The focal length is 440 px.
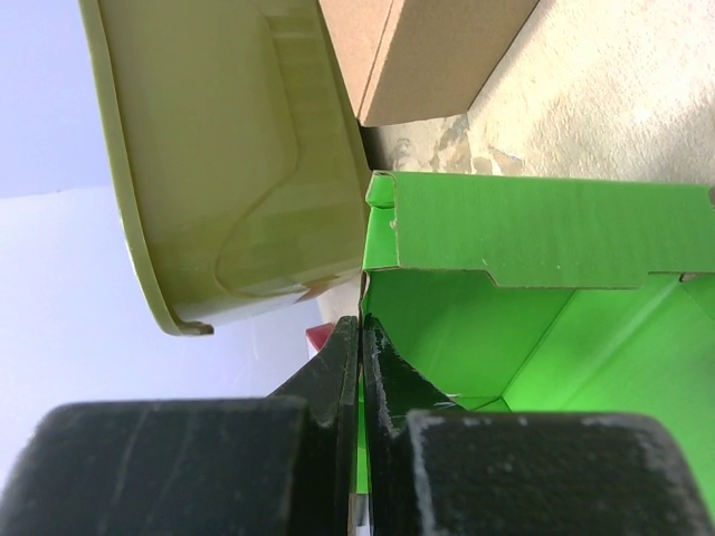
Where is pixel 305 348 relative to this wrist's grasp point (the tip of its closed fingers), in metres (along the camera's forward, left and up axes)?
(0.600, 0.102, -0.108)

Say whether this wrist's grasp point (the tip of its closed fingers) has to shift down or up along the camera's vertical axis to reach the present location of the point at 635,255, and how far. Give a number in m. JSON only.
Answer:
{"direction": "up", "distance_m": 0.022}

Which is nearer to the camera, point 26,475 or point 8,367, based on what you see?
point 26,475

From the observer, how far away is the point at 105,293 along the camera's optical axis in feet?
2.356

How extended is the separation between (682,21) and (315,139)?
211 millimetres

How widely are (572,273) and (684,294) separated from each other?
50mm

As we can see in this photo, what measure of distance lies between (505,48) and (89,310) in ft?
2.462

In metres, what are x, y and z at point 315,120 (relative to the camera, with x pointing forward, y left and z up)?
(0.286, 0.033, 0.101)

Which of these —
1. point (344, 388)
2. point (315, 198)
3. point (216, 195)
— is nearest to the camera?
point (344, 388)

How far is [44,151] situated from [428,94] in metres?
0.707

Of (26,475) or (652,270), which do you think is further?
(652,270)

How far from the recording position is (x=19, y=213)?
0.726 metres

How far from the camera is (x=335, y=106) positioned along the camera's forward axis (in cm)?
29.3

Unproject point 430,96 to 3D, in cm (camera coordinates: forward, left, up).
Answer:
(17.8, -2.6, 7.3)

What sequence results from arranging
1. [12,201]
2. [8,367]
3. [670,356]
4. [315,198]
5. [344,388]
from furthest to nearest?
[12,201] > [8,367] > [315,198] > [670,356] > [344,388]

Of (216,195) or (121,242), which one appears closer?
(216,195)

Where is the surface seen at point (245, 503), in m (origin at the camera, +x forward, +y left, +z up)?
(0.029, 0.008, -0.015)

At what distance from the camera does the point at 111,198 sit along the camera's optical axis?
0.767 m

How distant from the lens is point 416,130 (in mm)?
255

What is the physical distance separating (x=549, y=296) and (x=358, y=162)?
0.174 metres

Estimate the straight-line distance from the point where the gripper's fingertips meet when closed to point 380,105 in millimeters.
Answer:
89

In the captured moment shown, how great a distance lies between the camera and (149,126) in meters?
0.248

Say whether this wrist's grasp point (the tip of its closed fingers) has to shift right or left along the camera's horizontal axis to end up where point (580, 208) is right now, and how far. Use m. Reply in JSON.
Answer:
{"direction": "right", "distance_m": 0.048}

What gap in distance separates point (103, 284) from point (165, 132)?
0.577m

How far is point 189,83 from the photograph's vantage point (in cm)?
26.1

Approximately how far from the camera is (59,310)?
2.282ft

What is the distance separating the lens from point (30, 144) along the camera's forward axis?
635 millimetres
